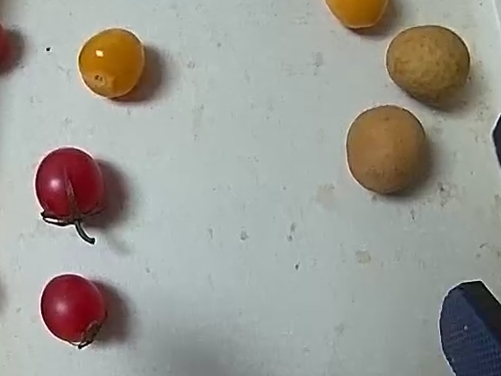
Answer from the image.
**Question:** Which is closest to the camera between the yellow cherry tomato at (109,63) and the red cherry tomato at (74,305)?
**Answer:** Looking at the yellow cherry tomato at (109,63) and the red cherry tomato at (74,305), the camera sits closer to the red cherry tomato.

**Question:** To grasp the yellow cherry tomato at (109,63), what opening width is needed, in centimeters?
**Answer:** Edge to edge, the yellow cherry tomato at (109,63) spans 2.2 cm.

**Question:** what's the real distance the yellow cherry tomato at (109,63) to the red cherry tomato at (74,305)
Give it in centimeters.
**Answer:** The Euclidean distance from the yellow cherry tomato at (109,63) to the red cherry tomato at (74,305) measures 7.6 cm.

